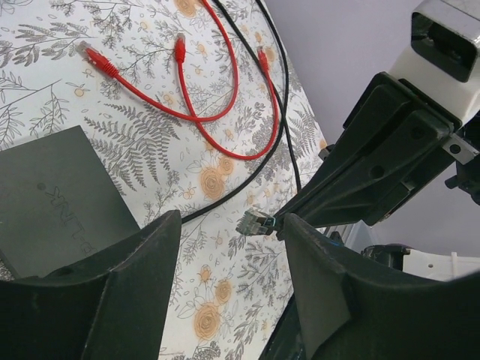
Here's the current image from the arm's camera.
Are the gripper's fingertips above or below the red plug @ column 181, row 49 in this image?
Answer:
below
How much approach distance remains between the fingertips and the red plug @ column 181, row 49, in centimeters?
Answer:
around 30.5 centimeters
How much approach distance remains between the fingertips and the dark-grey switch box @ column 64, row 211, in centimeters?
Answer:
around 5.2 centimeters
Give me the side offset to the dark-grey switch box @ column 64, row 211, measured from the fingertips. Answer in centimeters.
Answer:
13.8 centimeters to the left
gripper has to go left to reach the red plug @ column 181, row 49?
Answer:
yes
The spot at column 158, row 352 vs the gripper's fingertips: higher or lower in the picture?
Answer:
lower
